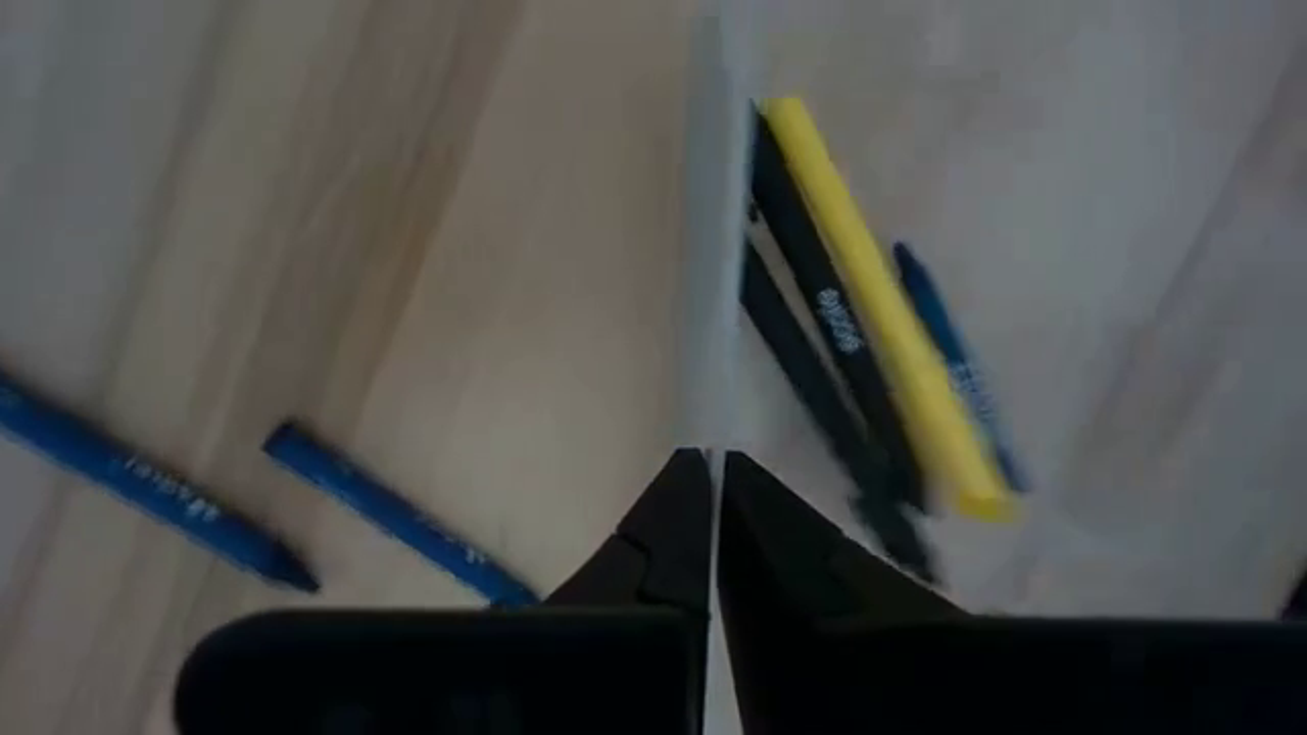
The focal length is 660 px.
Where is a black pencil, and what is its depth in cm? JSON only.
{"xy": [779, 194], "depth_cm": 15.8}
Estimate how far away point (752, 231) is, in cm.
17.8
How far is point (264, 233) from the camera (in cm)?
14.2
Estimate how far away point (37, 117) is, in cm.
12.4
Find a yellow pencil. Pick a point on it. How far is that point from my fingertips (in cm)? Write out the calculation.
Where the fingertips would meet: pixel (719, 489), depth ≈ 11.0 cm
Yellow pencil: pixel (942, 429), depth ≈ 16.7 cm
Ahead = object depth − fingertip depth = 16.7 − 11.0 = 5.7 cm
Right of the fingertips ≈ 6.2 cm
Down from the fingertips ≈ -0.5 cm
Straight-line distance = √(ahead² + right² + down²) = √(5.7² + 6.2² + (-0.5)²) = 8.4 cm
